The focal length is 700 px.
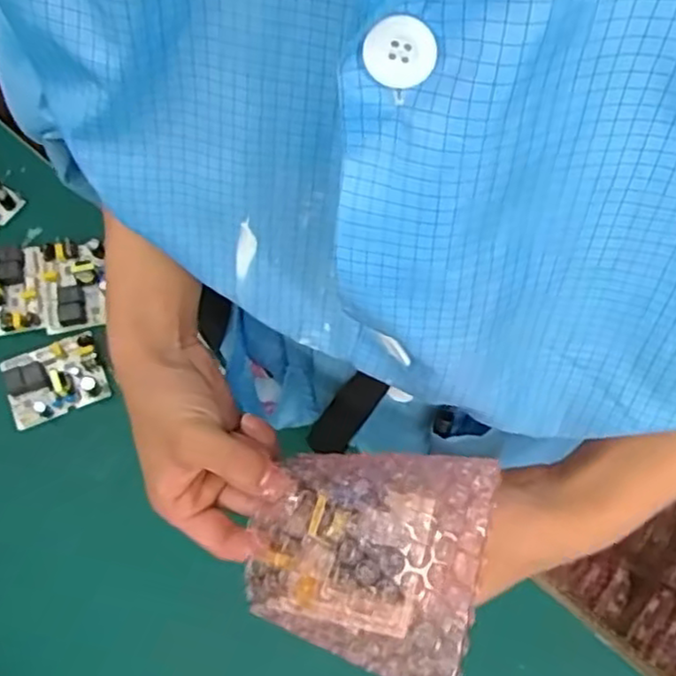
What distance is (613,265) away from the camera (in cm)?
25.5

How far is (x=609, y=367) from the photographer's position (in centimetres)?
29.4

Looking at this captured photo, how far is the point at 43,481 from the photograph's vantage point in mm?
577

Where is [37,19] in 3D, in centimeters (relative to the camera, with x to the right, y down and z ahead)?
(-10.2, -10.8, 23.2)

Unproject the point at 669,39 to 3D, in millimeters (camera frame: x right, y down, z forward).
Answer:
(88, -79, 189)

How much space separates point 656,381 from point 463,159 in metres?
0.143

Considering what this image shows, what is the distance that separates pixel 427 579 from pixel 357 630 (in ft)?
0.128

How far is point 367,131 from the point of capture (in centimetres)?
21.1

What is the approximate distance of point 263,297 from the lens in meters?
0.323

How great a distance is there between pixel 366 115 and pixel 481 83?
0.115 ft

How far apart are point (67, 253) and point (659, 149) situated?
531mm

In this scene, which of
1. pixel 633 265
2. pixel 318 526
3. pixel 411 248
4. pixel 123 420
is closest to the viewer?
pixel 411 248

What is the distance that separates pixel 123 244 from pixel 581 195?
0.250 metres

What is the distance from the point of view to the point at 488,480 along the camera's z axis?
0.997 feet

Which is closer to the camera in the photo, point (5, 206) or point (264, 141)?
point (264, 141)

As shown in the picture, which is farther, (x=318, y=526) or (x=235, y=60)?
(x=318, y=526)

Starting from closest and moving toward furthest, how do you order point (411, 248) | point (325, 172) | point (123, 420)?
1. point (411, 248)
2. point (325, 172)
3. point (123, 420)

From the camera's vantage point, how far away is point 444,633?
0.925 ft

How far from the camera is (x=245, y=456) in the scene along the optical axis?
0.346m

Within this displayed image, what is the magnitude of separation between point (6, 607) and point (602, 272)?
0.516m

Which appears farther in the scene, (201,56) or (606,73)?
(201,56)

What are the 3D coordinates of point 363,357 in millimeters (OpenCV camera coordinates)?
(12, 10, 338)

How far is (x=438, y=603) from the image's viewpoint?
0.286 metres
